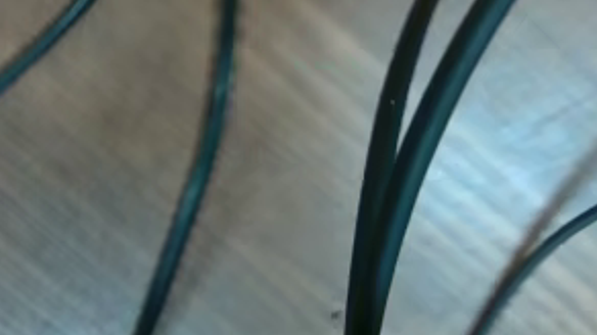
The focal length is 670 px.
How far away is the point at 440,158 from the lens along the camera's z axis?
7.87 inches

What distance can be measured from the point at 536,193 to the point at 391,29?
68 mm

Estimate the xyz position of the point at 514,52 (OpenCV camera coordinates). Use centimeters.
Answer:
(6.5, -3.5, 19.5)

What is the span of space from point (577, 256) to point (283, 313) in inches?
3.72

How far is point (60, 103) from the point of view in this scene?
0.199 m

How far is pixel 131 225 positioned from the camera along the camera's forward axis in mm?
204

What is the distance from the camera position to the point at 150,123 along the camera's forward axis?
200 millimetres

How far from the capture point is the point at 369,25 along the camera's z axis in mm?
195

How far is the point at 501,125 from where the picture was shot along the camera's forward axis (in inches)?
7.81

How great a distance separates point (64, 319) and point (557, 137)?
160mm

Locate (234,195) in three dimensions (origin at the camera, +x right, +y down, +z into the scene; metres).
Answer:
(-0.019, 0.008, 0.202)

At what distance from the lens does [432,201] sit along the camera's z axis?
20.2cm

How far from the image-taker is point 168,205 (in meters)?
0.203

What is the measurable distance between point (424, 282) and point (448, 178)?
3.4cm

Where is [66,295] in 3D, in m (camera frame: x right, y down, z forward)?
(-0.069, 0.038, 0.207)

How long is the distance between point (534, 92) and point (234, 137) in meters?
0.092

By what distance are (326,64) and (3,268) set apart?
113mm

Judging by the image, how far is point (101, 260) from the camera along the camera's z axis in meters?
0.205
